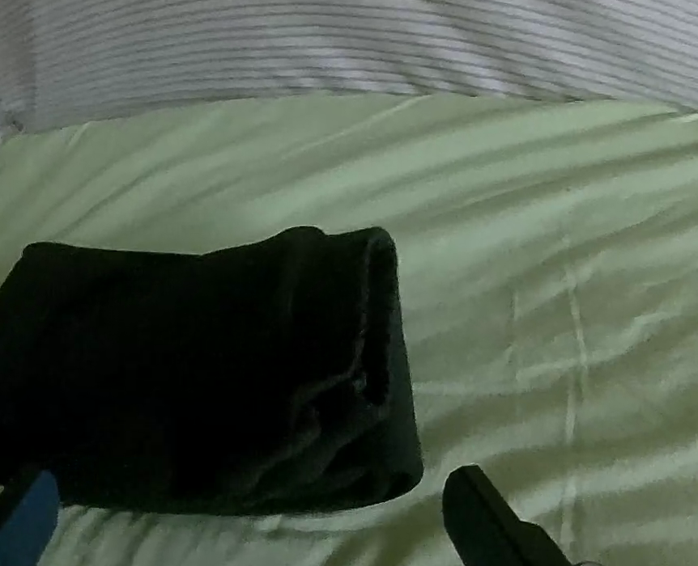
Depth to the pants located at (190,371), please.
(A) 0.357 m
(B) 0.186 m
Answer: (B) 0.186 m
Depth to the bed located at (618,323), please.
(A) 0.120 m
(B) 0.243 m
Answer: (B) 0.243 m
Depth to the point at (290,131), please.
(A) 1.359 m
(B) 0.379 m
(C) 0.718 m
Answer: (B) 0.379 m
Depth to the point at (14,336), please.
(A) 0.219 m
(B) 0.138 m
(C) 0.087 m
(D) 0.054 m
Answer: (A) 0.219 m
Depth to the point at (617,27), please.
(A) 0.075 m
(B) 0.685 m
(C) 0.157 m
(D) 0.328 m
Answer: (D) 0.328 m
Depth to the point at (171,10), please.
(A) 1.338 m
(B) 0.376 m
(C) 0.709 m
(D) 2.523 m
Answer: (B) 0.376 m
